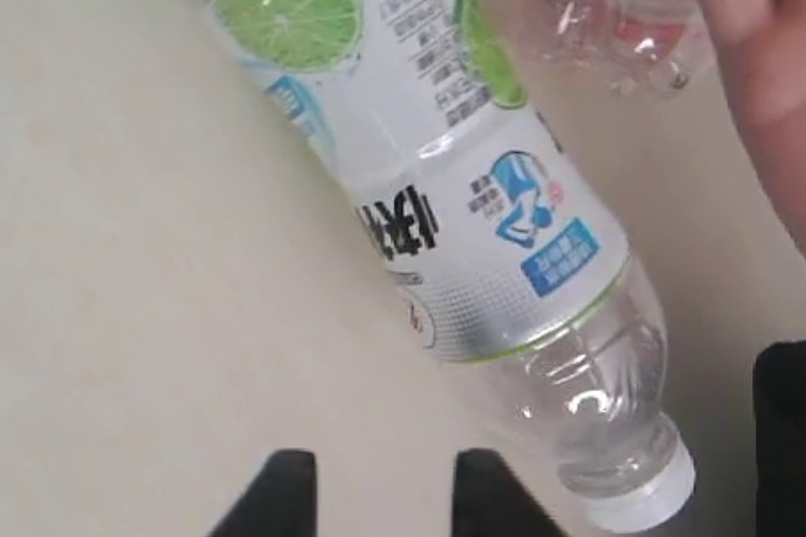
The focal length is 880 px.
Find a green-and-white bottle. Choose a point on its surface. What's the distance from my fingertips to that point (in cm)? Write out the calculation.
Where the fingertips would meet: pixel (393, 517), depth ≈ 12.0 cm
Green-and-white bottle: pixel (421, 179), depth ≈ 22.4 cm
Forward = object depth - fingertip depth = 22.4 - 12.0 = 10.4 cm
Right of the fingertips ≈ 0.9 cm
Down from the fingertips ≈ -5.7 cm
Total distance = sqrt(forward^2 + right^2 + down^2) = sqrt(10.4^2 + 0.9^2 + (-5.7)^2) = 11.9 cm
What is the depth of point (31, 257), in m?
0.254
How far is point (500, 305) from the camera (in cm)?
23.5
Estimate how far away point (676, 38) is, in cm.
24.9
